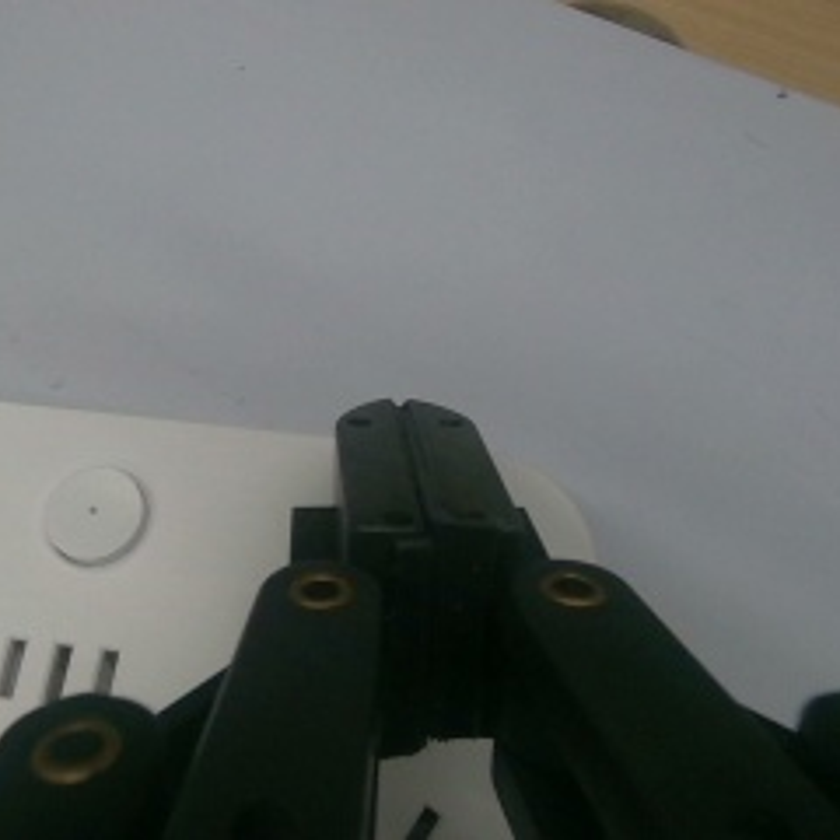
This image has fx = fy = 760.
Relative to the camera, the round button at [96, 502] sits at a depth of 4in.
